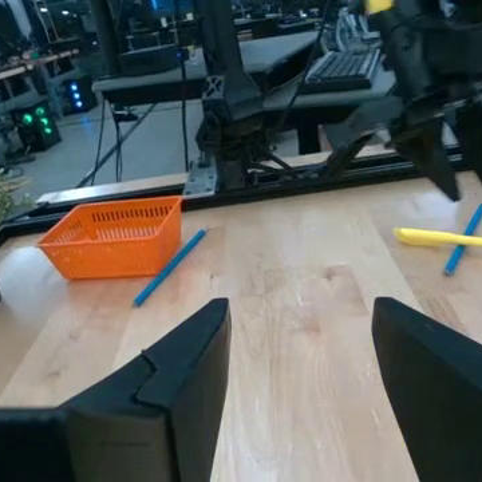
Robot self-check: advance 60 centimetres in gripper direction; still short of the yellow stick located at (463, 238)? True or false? False.
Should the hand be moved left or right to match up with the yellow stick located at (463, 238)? Right.
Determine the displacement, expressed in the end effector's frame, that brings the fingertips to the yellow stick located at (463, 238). 20.0 centimetres right, 9.6 centimetres down, 34.0 centimetres forward.
